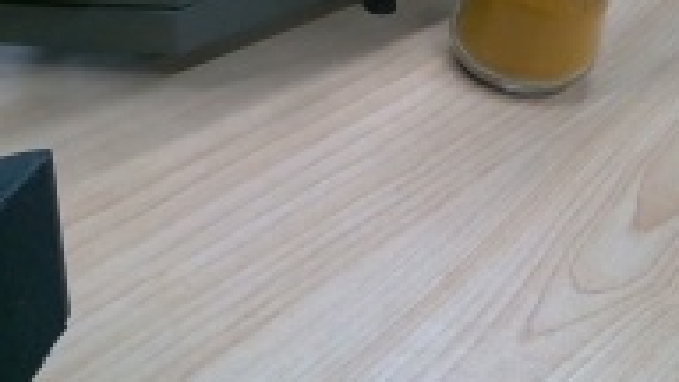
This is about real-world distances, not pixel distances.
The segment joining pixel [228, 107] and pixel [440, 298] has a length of 15.1cm.
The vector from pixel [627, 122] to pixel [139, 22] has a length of 25.1cm.
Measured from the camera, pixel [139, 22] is 36.2cm away.
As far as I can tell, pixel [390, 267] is 30.7cm from the camera.
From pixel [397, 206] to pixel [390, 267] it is 3.7cm.
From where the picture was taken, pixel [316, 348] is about 27.4cm away.
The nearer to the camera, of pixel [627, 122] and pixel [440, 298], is pixel [440, 298].
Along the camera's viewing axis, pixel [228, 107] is 38.1cm out.
